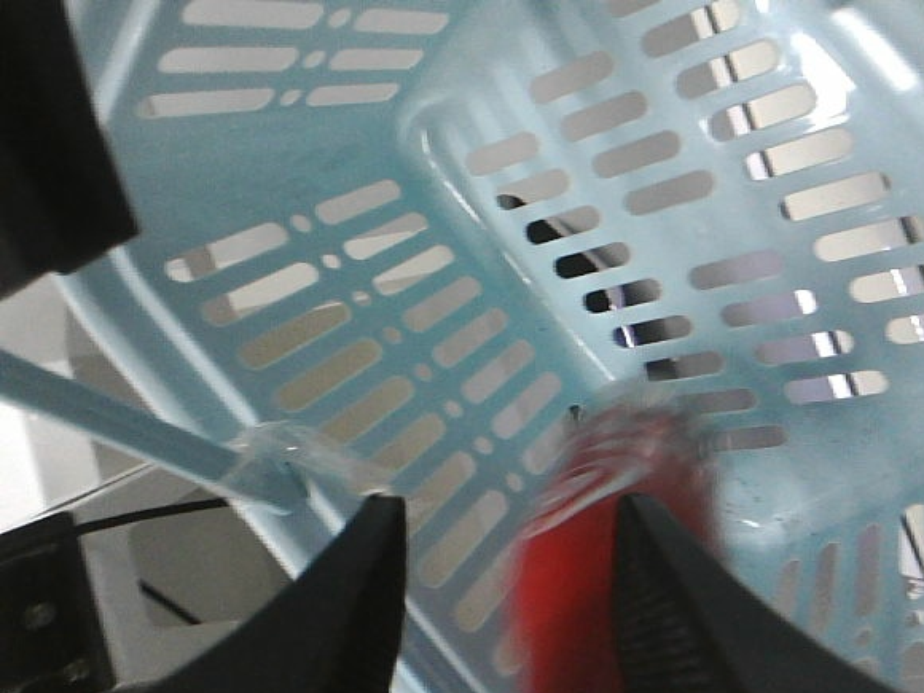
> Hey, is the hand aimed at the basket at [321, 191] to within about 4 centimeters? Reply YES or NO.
NO
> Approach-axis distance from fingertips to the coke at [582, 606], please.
approx. 2.8 centimeters
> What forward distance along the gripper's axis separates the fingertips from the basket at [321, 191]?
approx. 21.6 centimeters
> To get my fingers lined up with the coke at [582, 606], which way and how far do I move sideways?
1.4 centimeters to the right
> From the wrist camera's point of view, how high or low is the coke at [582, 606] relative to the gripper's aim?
3.1 centimeters down
